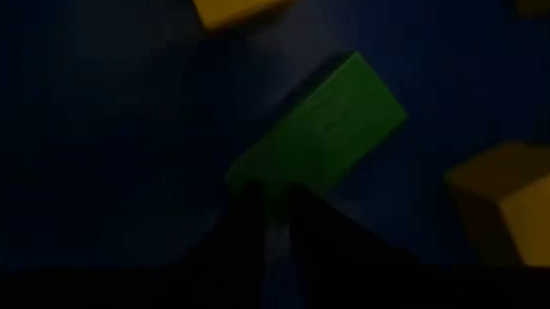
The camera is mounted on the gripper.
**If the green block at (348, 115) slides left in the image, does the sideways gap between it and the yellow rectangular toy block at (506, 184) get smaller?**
no

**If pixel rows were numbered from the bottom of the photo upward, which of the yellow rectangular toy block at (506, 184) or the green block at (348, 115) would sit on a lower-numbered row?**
the yellow rectangular toy block

